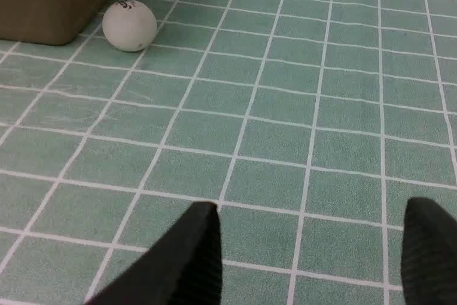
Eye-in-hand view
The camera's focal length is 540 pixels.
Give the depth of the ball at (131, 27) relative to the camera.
Approximately 420mm.
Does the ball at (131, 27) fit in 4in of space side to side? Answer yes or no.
Yes
